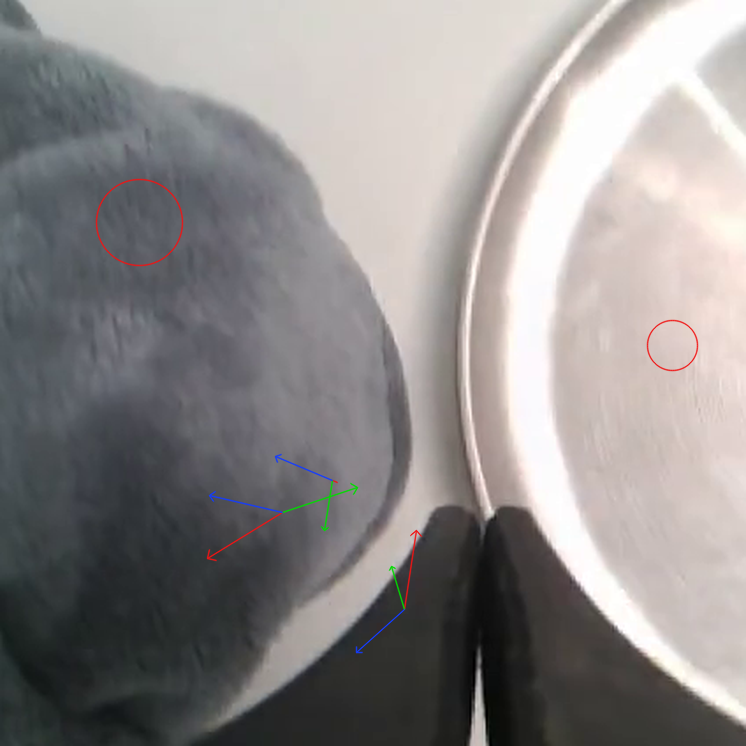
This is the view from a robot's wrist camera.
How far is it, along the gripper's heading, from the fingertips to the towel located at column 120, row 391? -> Approximately 5.2 centimeters.
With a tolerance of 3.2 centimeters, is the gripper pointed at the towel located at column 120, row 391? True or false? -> False
